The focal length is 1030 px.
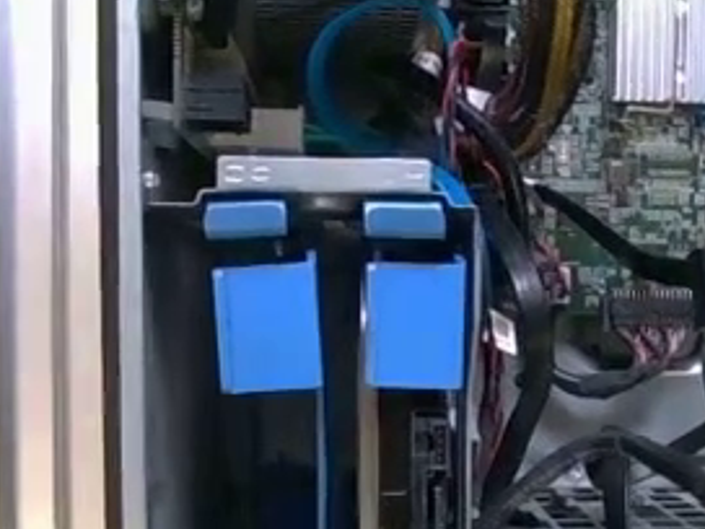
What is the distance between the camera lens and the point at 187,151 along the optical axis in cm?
24.5

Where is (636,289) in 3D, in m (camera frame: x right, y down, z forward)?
(0.097, 0.009, 0.348)

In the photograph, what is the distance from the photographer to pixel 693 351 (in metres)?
0.36

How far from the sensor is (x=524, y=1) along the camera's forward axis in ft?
0.93

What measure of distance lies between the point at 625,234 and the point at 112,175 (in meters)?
0.20

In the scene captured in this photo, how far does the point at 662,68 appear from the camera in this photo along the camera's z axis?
1.137 ft

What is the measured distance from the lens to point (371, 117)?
28.9 cm

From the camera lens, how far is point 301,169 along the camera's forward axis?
0.704 feet

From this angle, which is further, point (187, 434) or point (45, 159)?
point (45, 159)

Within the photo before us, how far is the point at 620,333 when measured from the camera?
344mm

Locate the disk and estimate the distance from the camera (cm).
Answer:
(416,504), 21.7 cm

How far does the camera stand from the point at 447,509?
0.22m

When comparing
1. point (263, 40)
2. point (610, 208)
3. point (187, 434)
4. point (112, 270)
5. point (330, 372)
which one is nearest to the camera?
point (112, 270)

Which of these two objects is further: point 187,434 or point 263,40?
point 263,40

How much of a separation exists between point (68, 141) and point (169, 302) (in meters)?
0.16

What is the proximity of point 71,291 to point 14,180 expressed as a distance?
0.04 meters

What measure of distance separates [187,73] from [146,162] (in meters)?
0.03

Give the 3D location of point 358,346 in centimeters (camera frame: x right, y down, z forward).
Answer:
(0.2, 1.8, 22.1)
